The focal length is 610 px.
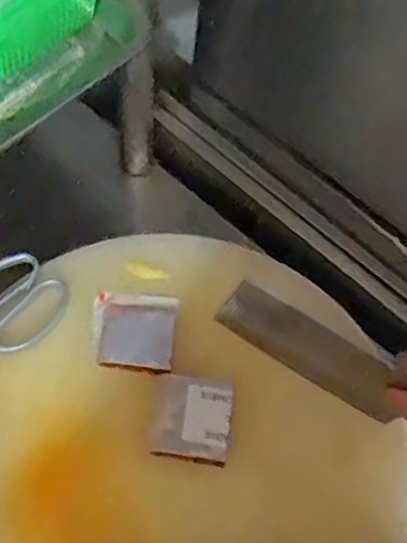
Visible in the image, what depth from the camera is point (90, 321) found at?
0.56m

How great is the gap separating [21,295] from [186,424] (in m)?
0.20

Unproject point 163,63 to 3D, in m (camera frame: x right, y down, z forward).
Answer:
(-0.048, -0.233, 0.710)

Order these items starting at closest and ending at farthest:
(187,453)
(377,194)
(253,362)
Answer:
(187,453) → (253,362) → (377,194)

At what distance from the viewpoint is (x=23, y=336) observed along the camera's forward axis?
1.779 ft

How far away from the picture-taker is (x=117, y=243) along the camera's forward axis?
2.016ft

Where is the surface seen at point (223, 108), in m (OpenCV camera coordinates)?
(0.020, -0.176, 0.691)

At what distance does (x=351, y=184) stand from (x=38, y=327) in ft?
1.11

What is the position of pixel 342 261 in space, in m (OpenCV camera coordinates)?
(0.144, -0.008, 0.662)

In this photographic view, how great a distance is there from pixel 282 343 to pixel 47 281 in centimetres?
22.9

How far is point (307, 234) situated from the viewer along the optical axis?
677 mm

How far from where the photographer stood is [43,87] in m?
0.50

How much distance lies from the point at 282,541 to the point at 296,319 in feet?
0.66

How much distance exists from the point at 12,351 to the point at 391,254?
38.6cm

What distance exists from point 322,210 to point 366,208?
2.14 inches

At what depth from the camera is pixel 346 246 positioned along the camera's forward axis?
66.5 centimetres

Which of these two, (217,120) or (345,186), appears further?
(217,120)

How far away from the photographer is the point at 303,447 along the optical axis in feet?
1.77

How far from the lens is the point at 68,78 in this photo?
49.8 centimetres

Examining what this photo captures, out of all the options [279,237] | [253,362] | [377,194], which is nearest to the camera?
[253,362]

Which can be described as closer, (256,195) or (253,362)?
(253,362)

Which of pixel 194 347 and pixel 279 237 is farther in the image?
pixel 279 237

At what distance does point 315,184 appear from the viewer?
66.6cm
